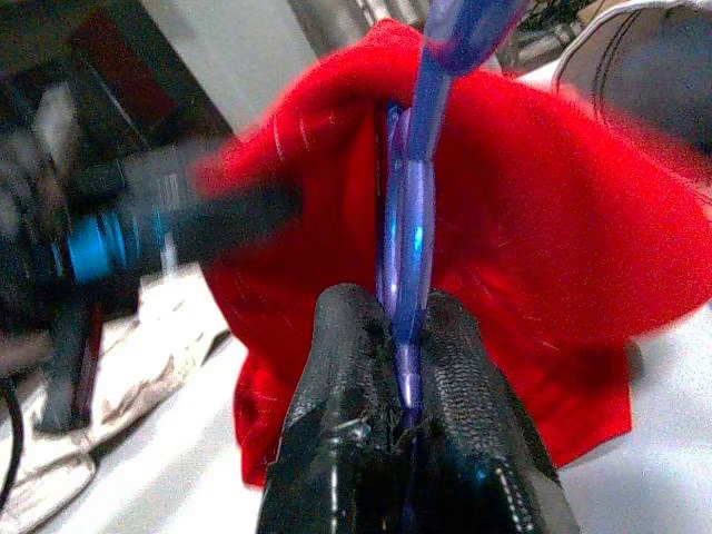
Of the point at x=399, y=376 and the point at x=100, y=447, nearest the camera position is the point at x=399, y=376.
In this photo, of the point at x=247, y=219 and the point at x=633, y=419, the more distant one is the point at x=633, y=419.
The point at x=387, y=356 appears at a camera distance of 67 millimetres.
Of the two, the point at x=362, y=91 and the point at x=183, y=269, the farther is the point at x=183, y=269.
